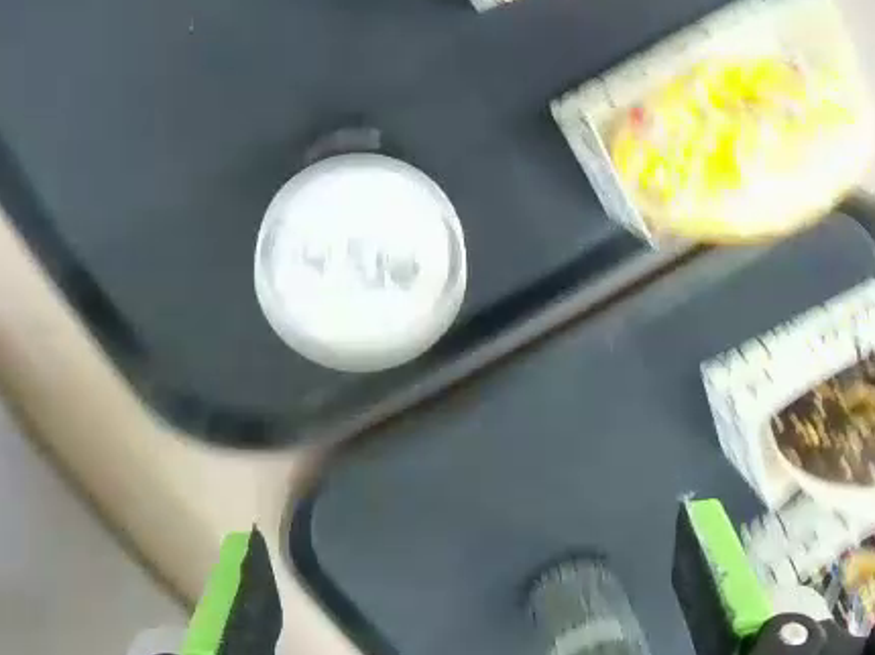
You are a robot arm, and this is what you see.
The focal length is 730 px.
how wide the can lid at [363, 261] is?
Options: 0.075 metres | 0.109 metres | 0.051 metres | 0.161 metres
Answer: 0.051 metres
